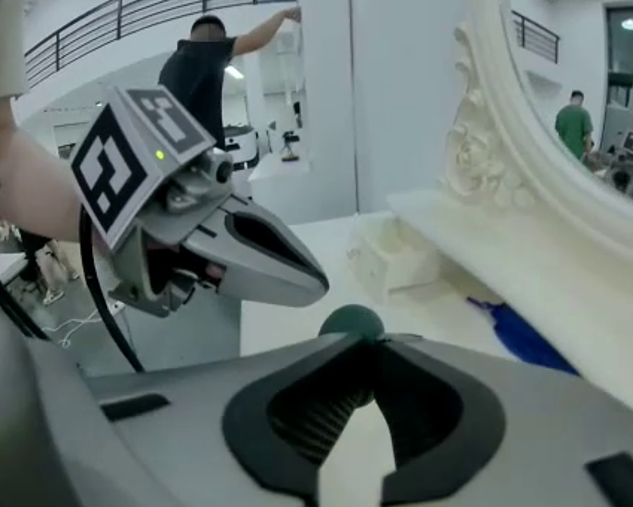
In the actual world, the surface at (x=350, y=199) is how far from the surface at (x=317, y=57) in centimetres? Round it. Don't use digits. -> Eighty centimetres.
in the picture how much farther away the surface at (x=283, y=43) is than the surface at (x=280, y=206)
Answer in centimetres. Round it. Don't use digits. -> One hundred thirty-eight centimetres.
Tell me how far into the scene the surface at (x=317, y=57) sits, measured from the camera. Answer in centimetres. Round it. Don't use digits. -> Eighty-seven centimetres.
